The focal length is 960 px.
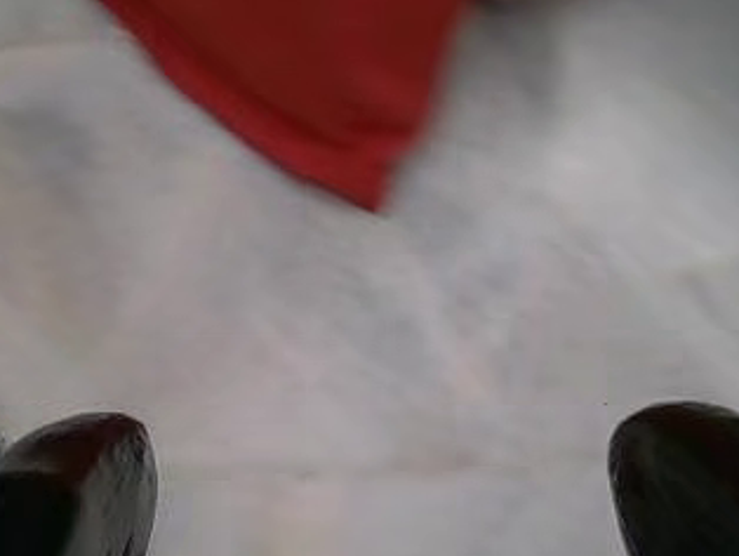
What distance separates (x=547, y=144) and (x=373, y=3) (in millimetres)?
186

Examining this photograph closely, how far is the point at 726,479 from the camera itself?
8.0 cm

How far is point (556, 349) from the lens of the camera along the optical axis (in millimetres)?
615

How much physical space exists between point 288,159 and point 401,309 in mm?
123

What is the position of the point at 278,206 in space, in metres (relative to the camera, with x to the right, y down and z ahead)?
(-0.062, -0.047, 0.645)

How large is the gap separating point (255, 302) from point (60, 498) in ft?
1.859

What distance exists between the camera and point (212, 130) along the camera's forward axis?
2.152ft

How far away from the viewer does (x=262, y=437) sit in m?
0.622

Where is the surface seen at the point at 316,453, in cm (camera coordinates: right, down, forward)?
(-3.6, 11.6, 61.8)

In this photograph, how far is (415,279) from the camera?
24.81 inches

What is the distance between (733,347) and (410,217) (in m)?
0.218

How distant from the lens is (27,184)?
66.5cm

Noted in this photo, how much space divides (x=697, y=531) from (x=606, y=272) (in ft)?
1.807

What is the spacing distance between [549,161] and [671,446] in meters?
0.560

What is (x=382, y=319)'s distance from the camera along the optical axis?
2.061 feet

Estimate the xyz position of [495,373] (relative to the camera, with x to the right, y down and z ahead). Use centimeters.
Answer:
(8.0, 6.3, 61.7)

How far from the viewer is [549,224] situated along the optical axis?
0.629 meters

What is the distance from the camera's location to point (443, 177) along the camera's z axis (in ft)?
2.098
